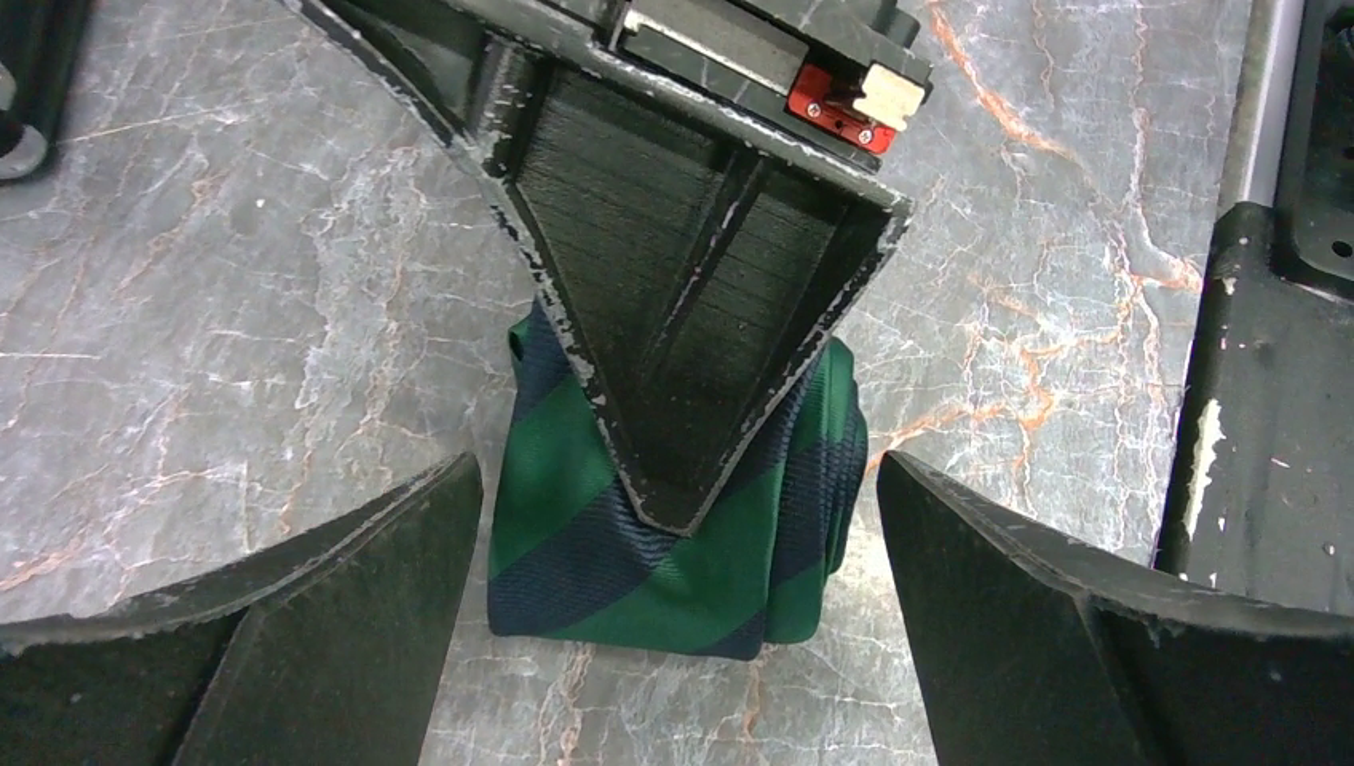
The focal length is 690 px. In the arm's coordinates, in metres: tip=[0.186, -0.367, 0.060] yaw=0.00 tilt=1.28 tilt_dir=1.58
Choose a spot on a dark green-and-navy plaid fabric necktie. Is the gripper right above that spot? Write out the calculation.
Dark green-and-navy plaid fabric necktie: at (604, 581)
Where the gripper would land: (679, 471)
Offset right in the picture ≈ -0.016 m
Offset up in the picture ≈ -0.022 m
Picture right, in the arm's axes = (cos(yaw), sin(yaw)) = (cos(0.00), sin(0.00)) = (1.000, 0.000)
Picture up, in the arm's axes = (-sin(yaw), cos(yaw)) = (0.000, 1.000)
Move = offset right * picture right + offset up * picture up = -0.016 * (1.000, 0.000) + (-0.022) * (0.000, 1.000) = (-0.016, -0.022) m
Goal = tip + move = (0.186, -0.367) + (-0.016, -0.022) = (0.170, -0.389) m
Length of the move = sqrt((-0.016)^2 + (-0.022)^2) = 0.027 m
Lined up (within 0.02 m)? 0.027 >= 0.02, so no
